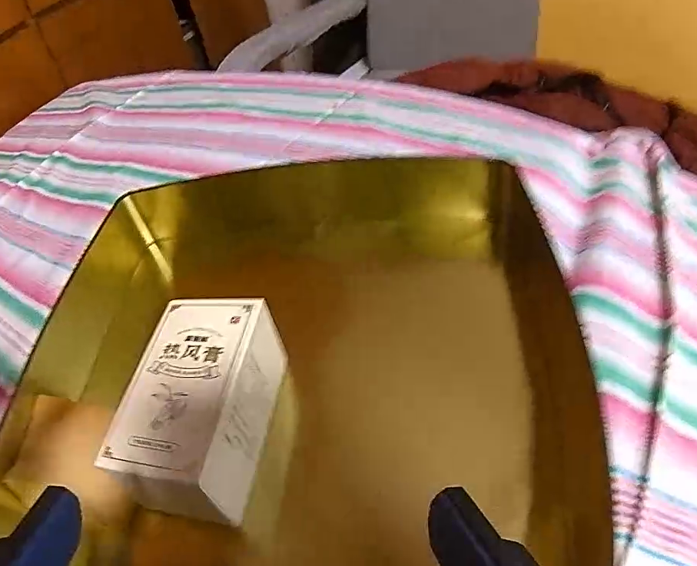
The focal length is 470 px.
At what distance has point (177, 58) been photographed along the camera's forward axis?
112.0 centimetres

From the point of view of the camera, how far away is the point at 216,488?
17.0 centimetres

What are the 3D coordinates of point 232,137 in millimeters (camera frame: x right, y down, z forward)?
(-111, -149, 454)

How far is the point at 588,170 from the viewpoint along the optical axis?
37.3 cm

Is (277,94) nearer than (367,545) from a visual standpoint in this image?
No

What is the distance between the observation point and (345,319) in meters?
0.276

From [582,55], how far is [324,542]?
92.4 centimetres

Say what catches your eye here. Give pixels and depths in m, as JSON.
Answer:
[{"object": "white printed cardboard box", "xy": [194, 404], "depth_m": 0.180}, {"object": "shiny gold square metal tray", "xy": [555, 357], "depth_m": 0.220}]

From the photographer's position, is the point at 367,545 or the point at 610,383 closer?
the point at 367,545

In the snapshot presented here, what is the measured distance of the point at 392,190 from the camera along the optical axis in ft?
1.025

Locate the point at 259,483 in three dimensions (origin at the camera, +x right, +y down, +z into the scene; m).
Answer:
(-0.041, 0.095, 0.209)

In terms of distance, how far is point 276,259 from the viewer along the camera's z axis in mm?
318

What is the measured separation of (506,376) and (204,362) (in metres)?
0.155

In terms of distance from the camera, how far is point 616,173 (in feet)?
1.168

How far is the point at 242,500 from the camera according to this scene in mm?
193

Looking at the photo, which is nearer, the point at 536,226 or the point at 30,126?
the point at 536,226

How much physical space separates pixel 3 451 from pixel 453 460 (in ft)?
0.737

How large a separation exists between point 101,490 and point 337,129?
36.6cm
